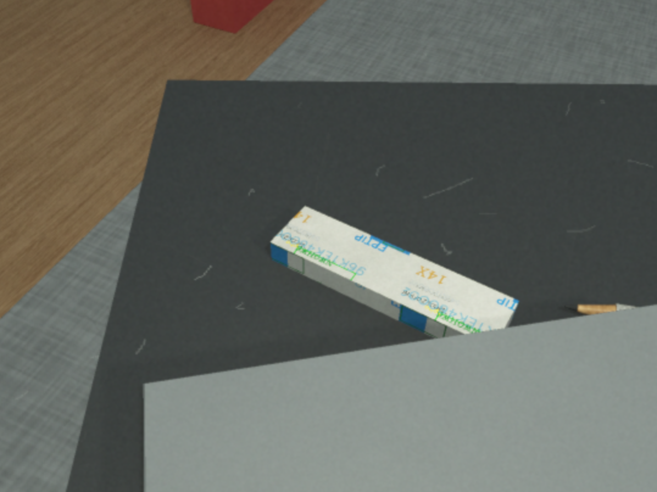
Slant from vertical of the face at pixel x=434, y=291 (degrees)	90
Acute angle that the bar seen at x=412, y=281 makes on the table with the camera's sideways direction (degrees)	32
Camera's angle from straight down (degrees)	44
